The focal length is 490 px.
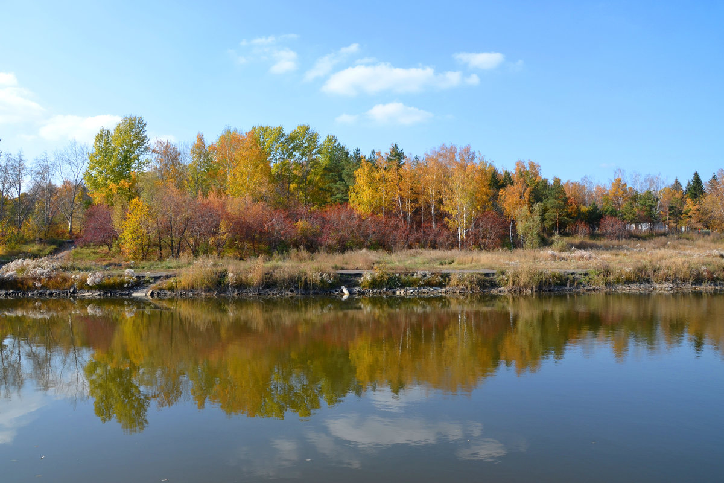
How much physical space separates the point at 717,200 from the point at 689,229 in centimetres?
488

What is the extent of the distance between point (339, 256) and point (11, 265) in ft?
60.2

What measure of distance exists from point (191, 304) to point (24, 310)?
6.94m

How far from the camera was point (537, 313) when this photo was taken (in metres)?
18.6

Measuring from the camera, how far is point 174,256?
3209cm

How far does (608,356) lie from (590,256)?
21751mm

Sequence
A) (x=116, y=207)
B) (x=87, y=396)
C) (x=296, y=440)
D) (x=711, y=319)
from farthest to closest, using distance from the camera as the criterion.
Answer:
(x=116, y=207) → (x=711, y=319) → (x=87, y=396) → (x=296, y=440)

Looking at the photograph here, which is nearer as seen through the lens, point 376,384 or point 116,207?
point 376,384

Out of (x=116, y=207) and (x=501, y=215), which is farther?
(x=501, y=215)

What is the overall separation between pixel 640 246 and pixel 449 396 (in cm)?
4263

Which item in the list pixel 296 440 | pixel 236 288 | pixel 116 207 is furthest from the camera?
pixel 116 207

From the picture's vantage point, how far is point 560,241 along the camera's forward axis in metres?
40.2

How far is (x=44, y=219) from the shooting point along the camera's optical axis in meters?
47.8

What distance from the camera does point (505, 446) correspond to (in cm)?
687

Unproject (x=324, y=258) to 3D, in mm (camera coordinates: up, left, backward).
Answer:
(-1029, 2338, -30188)

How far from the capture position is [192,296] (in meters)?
24.7

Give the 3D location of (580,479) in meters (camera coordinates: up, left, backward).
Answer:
(-2.90, -2.67, -5.95)

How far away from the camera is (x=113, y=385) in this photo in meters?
10.2

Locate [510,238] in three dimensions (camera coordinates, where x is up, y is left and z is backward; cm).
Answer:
(33, -1466, -4819)

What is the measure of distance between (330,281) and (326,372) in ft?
49.5

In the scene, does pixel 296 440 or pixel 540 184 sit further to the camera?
pixel 540 184

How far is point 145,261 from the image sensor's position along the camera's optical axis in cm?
3141

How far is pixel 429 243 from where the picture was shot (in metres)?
42.5
